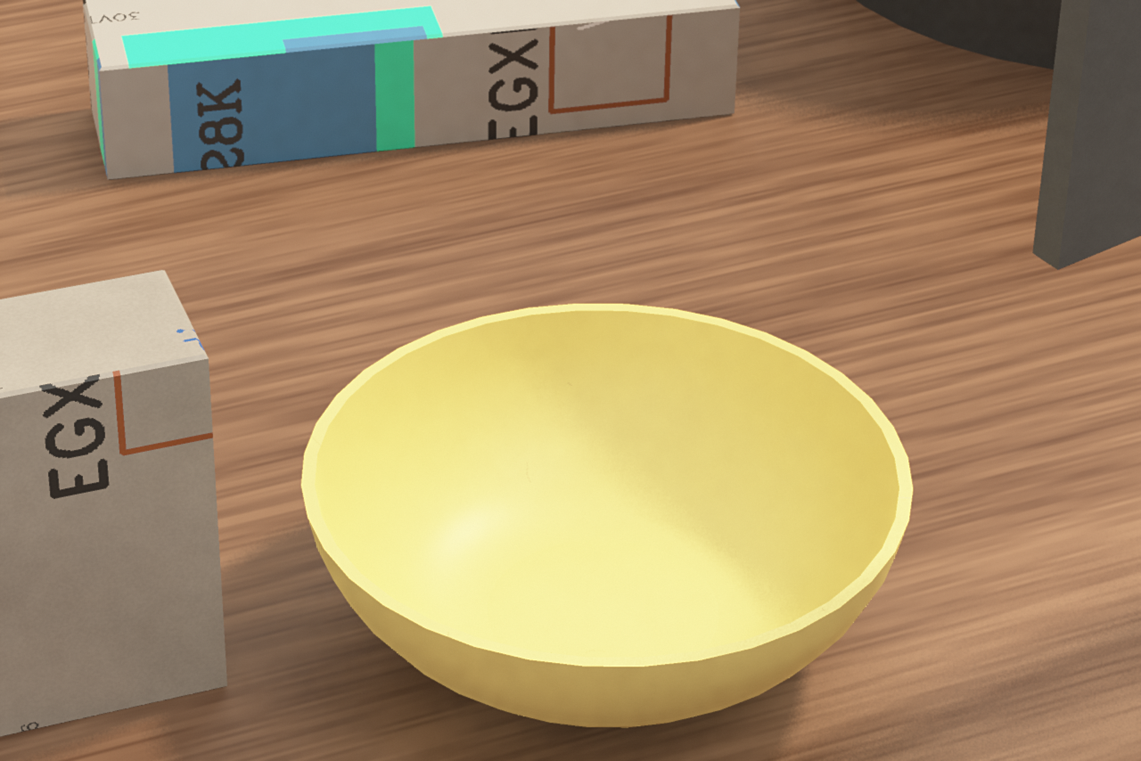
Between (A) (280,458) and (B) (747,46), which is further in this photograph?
(B) (747,46)

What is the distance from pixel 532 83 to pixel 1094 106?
295mm

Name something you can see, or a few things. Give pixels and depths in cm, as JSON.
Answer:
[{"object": "bowl", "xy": [606, 509], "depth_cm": 78.7}]

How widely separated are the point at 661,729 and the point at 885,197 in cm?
24.1

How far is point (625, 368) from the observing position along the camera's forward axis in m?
0.79

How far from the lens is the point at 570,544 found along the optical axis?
2.550 ft

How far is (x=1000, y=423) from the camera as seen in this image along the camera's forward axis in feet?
2.72

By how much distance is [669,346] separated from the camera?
2.591 ft

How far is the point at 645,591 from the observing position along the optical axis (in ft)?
2.50

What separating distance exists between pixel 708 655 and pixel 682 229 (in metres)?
0.24

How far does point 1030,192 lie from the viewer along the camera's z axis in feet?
3.02

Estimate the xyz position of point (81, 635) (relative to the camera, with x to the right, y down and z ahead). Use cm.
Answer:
(-10.8, 5.6, 71.4)

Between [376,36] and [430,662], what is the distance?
27.1cm

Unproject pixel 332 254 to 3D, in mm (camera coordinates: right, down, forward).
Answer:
(-66, -35, 889)

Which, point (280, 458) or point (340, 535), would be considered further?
point (280, 458)

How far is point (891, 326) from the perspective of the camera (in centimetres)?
86.5

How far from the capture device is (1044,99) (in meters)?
0.97
